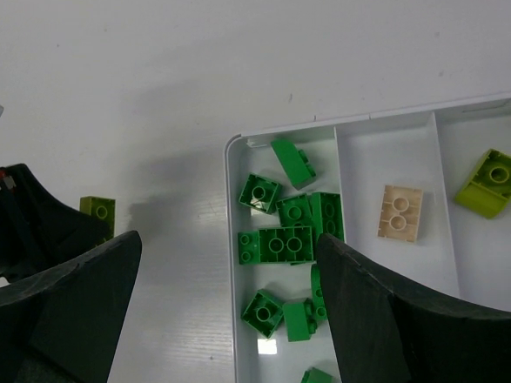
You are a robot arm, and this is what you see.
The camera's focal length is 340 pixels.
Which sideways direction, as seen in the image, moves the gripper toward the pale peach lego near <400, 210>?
right
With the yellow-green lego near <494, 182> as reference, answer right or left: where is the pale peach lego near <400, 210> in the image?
left
